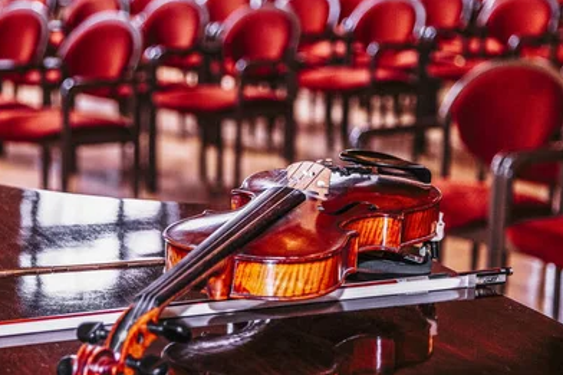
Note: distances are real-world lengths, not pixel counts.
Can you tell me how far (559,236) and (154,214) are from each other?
5.41ft

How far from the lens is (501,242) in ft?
10.4

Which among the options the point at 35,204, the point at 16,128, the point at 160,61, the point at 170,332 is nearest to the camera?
the point at 170,332

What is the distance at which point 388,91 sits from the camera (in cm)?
590

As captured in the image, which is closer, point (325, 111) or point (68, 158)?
point (68, 158)

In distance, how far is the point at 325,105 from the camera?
737 cm

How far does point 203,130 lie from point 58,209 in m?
4.40

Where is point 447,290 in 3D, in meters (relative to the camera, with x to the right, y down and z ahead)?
(0.18, 0.11, 1.27)

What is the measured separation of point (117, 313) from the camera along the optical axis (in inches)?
43.3

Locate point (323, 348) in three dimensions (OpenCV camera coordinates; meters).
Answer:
(0.04, 0.15, 1.06)

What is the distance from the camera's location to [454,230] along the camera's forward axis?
3.32 m

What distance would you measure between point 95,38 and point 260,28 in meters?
0.93

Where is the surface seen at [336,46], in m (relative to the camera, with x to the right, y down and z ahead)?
(0.35, -0.89, 7.38)

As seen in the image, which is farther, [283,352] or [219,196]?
[219,196]

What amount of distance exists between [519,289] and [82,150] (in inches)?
128

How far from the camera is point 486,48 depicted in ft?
22.2

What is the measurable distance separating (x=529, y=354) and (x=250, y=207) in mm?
294

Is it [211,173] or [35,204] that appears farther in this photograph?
[211,173]

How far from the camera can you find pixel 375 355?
1.06 meters

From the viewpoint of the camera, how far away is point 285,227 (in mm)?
1112

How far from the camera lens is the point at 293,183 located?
1.28 metres

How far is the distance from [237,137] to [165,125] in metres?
2.14

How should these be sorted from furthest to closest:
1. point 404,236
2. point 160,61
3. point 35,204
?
point 160,61 > point 35,204 > point 404,236
